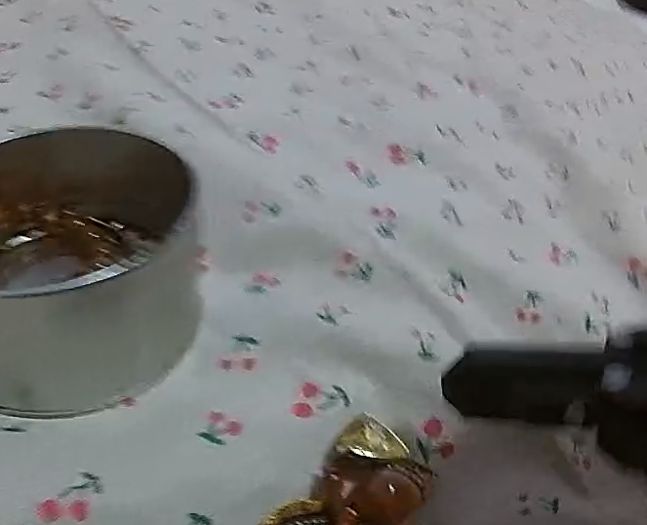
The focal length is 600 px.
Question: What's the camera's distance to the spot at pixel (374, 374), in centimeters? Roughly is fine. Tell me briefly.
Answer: Along the camera's viewing axis, the spot at pixel (374, 374) is 19 cm out.

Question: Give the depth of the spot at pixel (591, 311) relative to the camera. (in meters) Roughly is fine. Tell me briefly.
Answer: From the lens, the spot at pixel (591, 311) is about 0.24 m away.

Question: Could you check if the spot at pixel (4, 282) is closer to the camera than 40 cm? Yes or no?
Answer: yes

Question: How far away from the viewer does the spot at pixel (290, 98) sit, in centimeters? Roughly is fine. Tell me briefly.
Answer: From the viewpoint of this photo, the spot at pixel (290, 98) is 31 cm away.

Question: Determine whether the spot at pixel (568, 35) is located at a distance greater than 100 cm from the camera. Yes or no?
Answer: no

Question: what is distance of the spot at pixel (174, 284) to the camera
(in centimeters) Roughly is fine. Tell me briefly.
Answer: The estimated depth of the spot at pixel (174, 284) from the camera is 17 cm.

